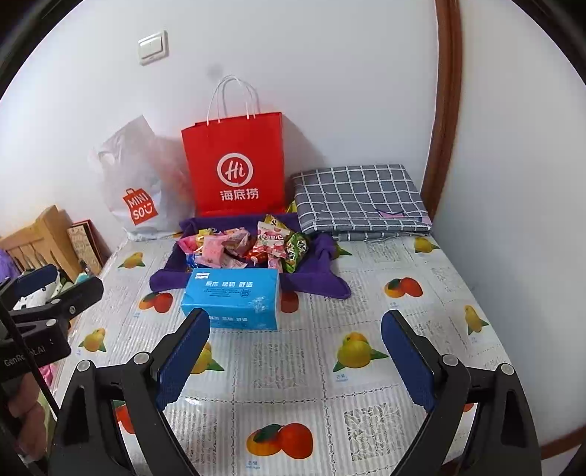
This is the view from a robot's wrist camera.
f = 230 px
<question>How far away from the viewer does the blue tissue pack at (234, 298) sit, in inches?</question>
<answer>12.7</answer>
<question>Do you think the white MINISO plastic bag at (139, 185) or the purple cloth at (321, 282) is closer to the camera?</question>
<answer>purple cloth</answer>
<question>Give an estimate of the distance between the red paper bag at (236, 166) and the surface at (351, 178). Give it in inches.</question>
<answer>12.2</answer>
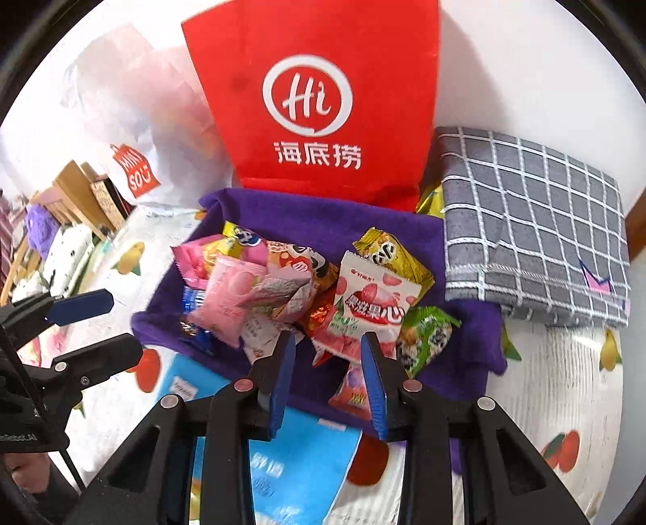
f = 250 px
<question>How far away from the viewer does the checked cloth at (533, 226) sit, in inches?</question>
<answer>7.8</answer>
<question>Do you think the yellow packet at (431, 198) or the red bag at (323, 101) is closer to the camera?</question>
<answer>red bag</answer>
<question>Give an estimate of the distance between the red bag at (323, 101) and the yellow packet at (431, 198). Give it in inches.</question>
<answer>6.2</answer>
